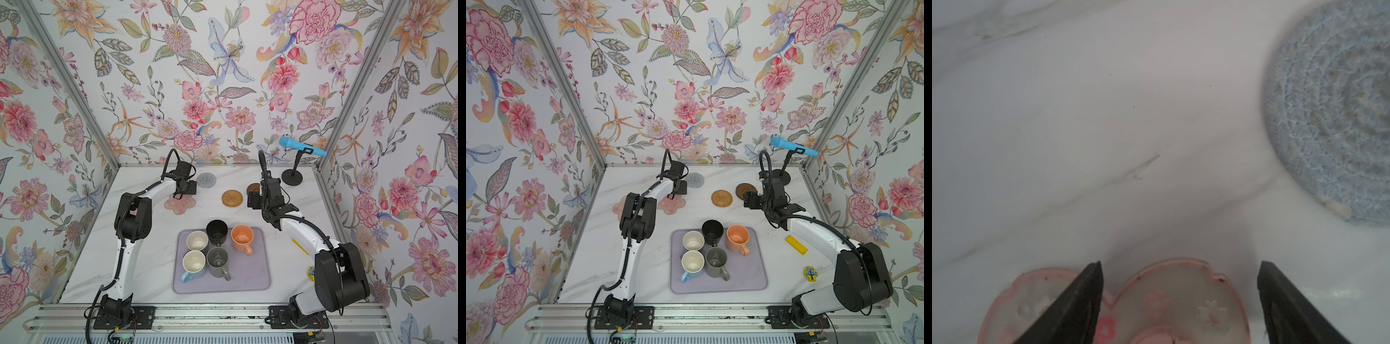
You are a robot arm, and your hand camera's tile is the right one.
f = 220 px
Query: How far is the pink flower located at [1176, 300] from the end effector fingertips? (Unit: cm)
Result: 1.4 cm
